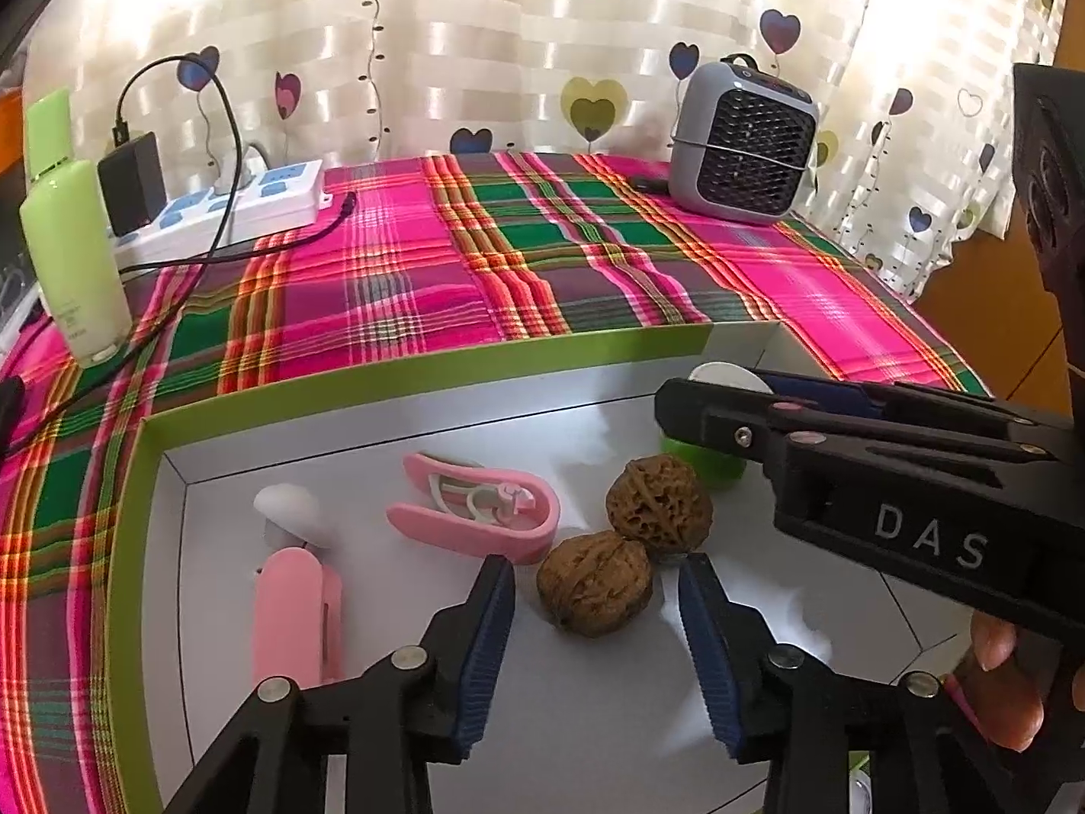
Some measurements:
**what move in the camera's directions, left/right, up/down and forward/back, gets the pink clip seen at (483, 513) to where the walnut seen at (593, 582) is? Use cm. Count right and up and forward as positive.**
[+3.0, -1.5, -1.3]

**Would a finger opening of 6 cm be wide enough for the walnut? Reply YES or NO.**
YES

